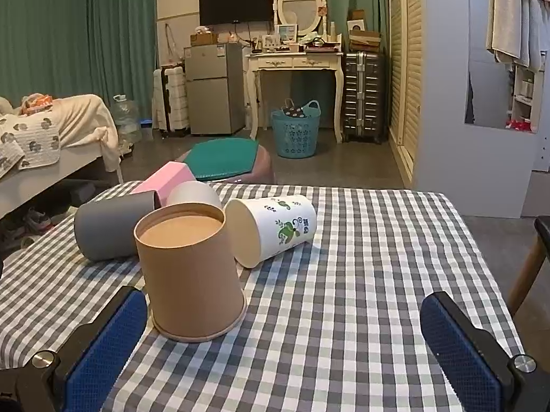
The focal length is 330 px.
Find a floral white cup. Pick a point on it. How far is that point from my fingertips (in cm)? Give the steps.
Where the fingertips would meet: at (288, 286), depth ≈ 12.9 cm
Floral white cup: at (275, 229), depth ≈ 31.6 cm
Ahead = object depth - fingertip depth = 31.6 - 12.9 = 18.7 cm
Right of the fingertips ≈ -1.1 cm
Down from the fingertips ≈ -0.4 cm
Total distance = √(ahead² + right² + down²) = √(18.7² + (-1.1)² + (-0.4)²) = 18.7 cm
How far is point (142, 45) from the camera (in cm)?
302.6
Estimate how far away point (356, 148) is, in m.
2.41
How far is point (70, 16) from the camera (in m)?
2.64
